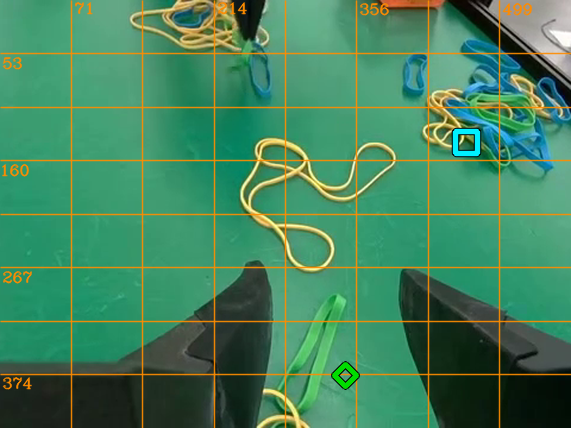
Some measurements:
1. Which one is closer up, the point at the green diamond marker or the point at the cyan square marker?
point at the green diamond marker
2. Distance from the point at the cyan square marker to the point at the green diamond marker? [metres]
0.252
